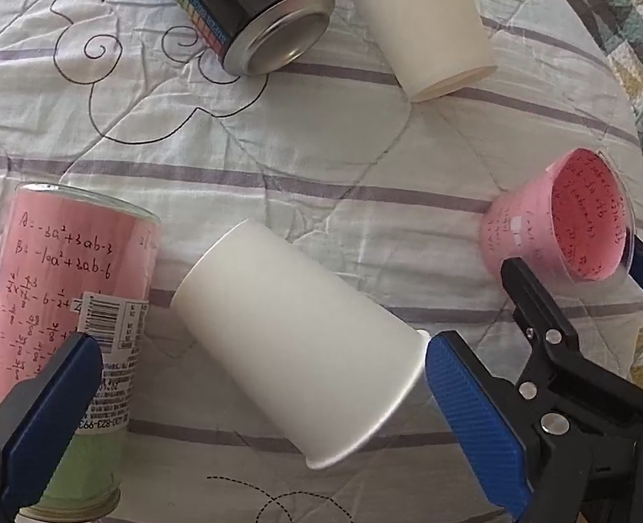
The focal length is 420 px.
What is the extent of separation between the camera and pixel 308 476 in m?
0.200

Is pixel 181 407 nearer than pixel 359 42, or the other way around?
pixel 181 407

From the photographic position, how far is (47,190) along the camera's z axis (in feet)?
0.415

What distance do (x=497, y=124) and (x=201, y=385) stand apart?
0.724 ft

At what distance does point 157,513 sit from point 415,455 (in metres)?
0.140

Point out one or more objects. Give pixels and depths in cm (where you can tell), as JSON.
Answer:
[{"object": "pink-labelled can", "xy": [71, 315], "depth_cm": 12.8}, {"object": "pink-lined cup", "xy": [559, 226]}]

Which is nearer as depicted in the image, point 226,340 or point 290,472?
point 226,340

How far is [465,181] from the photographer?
226 mm

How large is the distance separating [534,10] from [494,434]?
30.5cm

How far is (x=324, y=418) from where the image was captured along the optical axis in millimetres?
139

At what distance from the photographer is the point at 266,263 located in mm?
153

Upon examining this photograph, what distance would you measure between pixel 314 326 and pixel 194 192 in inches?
3.78

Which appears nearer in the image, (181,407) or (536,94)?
(181,407)

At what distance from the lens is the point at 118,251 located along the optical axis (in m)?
0.139

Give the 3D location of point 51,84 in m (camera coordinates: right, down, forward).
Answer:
(-0.145, -0.095, 0.182)

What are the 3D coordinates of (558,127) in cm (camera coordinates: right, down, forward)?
(16.3, -8.4, 24.3)

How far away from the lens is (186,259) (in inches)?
7.66

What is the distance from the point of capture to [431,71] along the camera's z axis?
0.602ft
